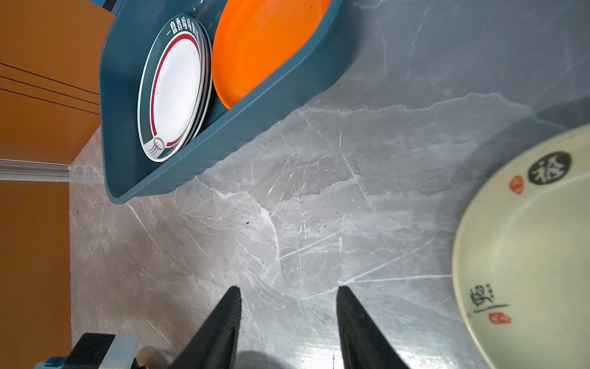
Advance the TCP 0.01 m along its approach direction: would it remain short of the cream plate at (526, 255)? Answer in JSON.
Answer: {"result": true}
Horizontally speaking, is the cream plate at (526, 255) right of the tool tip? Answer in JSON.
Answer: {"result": true}
